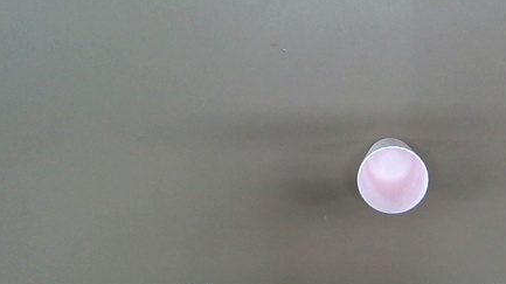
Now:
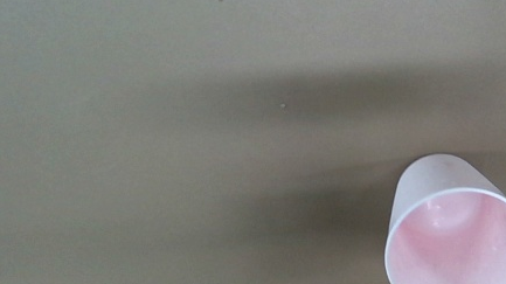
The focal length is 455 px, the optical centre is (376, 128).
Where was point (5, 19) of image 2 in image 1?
[175, 56]
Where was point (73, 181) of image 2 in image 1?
[195, 142]
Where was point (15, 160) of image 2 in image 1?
[167, 129]
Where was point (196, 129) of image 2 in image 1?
[264, 118]
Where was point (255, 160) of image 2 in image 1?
[293, 136]
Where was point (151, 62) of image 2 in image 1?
[245, 82]
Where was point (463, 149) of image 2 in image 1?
[403, 137]
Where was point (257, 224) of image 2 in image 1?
[291, 172]
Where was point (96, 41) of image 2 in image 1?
[218, 69]
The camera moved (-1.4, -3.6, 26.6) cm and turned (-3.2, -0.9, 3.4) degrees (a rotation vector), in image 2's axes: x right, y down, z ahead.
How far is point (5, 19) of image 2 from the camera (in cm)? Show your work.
Same point in image 1: (175, 56)
Lens distortion: small
Without the rotation = (175, 56) rotated by (3.2, 0.9, -3.4) degrees = (177, 42)
Disparity in x = 177 - 5 = 172 px
Pixels from centre = 177 - 376 = -199 px
Depth = (focal length * move right - pixels from centre * move ahead) / disparity = (455 * (-1.4) - (-199) * 26.6) / 172 = (-637 - (-5293.4)) / 172 = 4656.4 / 172 = 27.1 cm
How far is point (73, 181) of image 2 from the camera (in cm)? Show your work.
Same point in image 1: (195, 142)
Lens distortion: small
Without the rotation = (195, 142) rotated by (3.2, 0.9, -3.4) degrees = (204, 127)
Disparity in x = 204 - 73 = 131 px
Pixels from centre = 204 - 376 = -172 px
Depth = (focal length * move right - pixels from centre * move ahead) / disparity = (455 * (-1.4) - (-172) * 26.6) / 131 = (-637 - (-4575.2)) / 131 = 3938.2 / 131 = 30.1 cm
